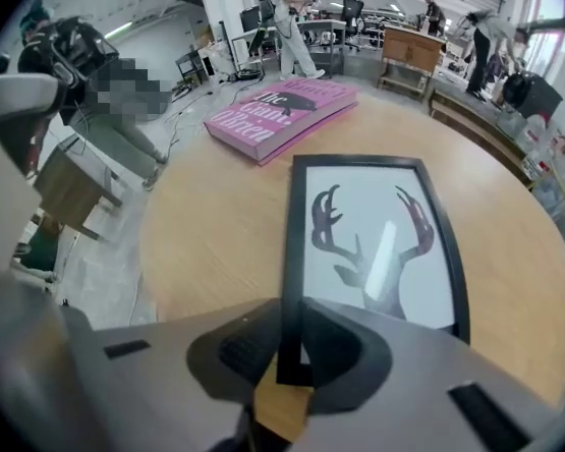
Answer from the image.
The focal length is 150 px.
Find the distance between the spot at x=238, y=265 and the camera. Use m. 0.138
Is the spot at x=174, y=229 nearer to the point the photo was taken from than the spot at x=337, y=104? Yes.
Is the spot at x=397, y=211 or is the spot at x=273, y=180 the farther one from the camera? spot at x=273, y=180
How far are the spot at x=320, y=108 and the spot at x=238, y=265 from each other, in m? 0.230
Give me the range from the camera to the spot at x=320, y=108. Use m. 0.183
